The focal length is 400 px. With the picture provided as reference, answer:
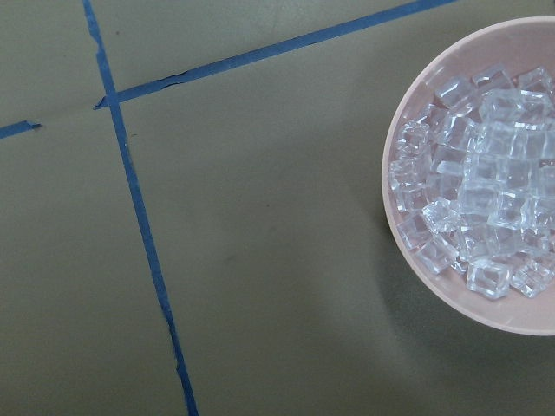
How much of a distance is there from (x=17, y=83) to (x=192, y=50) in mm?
171

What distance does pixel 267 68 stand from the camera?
0.361m

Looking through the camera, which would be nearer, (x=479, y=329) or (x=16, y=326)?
(x=479, y=329)

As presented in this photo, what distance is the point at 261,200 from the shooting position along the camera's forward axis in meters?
0.362

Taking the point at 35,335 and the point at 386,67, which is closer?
the point at 386,67

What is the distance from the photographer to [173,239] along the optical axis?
14.48 inches

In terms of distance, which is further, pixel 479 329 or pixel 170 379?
pixel 170 379

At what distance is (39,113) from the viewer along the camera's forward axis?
0.377 meters

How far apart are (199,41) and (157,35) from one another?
4.0 cm

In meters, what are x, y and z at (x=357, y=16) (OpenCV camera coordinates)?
(0.070, -0.169, 0.355)

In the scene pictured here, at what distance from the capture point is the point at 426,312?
349mm

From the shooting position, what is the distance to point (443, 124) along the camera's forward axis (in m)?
0.302

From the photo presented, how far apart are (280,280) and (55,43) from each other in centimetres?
30.5

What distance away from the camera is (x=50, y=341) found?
377 millimetres

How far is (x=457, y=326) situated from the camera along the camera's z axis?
34.7cm

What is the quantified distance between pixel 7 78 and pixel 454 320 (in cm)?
46.7

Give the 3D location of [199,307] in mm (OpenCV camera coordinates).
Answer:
(-73, 92, 366)

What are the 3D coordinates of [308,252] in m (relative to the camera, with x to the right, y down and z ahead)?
(0.027, 0.041, 0.359)

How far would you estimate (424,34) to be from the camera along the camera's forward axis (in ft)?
1.151

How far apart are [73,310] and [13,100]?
8.16 inches

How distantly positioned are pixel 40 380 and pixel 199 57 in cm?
33.8
